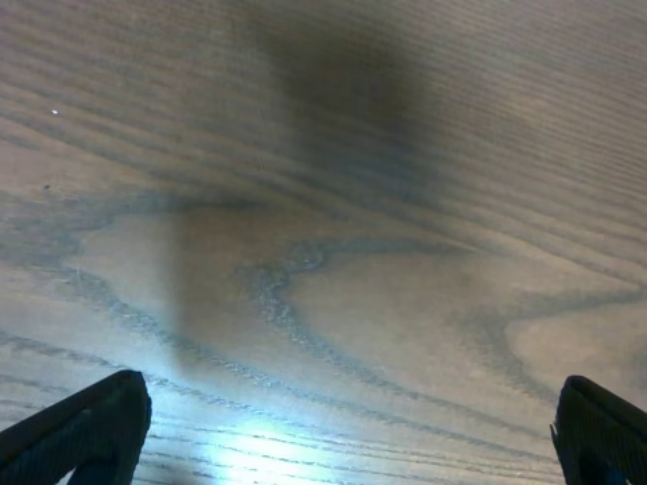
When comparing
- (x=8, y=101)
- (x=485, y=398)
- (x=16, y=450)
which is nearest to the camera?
(x=16, y=450)

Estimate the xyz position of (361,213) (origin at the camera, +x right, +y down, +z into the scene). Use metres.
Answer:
(0.018, -0.013, 0.201)

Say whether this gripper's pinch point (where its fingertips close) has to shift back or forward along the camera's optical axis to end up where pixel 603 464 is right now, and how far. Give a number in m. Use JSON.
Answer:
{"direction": "back", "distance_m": 0.017}

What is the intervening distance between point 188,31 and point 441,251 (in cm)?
15.1

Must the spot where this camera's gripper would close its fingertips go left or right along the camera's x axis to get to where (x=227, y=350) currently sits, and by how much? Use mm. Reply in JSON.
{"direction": "left", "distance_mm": 45}

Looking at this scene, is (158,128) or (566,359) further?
(566,359)

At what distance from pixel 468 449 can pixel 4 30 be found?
27.1 centimetres

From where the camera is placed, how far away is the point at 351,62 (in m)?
0.205

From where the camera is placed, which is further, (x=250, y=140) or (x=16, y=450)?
(x=250, y=140)

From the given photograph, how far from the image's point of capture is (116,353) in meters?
0.183

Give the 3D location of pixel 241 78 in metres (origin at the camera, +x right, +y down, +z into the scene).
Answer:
(-0.036, -0.073, 0.196)

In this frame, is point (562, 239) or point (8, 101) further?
point (562, 239)

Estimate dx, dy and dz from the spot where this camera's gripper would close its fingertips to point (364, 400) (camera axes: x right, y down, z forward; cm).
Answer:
(1.4, 3.8, 10.2)

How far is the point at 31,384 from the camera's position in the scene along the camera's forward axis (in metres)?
0.178

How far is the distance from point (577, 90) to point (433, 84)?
0.082 meters

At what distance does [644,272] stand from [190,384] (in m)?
0.235

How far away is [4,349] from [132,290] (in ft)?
0.170

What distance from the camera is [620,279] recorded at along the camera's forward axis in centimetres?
22.1

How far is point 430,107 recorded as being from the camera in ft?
0.687

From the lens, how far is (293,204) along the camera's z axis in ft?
0.646

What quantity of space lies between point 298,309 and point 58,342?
9.7 cm

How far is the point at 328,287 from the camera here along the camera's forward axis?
19.7cm

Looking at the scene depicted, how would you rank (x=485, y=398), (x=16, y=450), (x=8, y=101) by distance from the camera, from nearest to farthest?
(x=16, y=450) < (x=8, y=101) < (x=485, y=398)

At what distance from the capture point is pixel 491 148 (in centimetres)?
21.3

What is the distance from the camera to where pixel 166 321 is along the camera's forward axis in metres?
0.186

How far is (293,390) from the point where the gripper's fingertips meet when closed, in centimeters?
10.4

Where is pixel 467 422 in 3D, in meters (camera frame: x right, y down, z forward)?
(0.069, 0.086, 0.204)
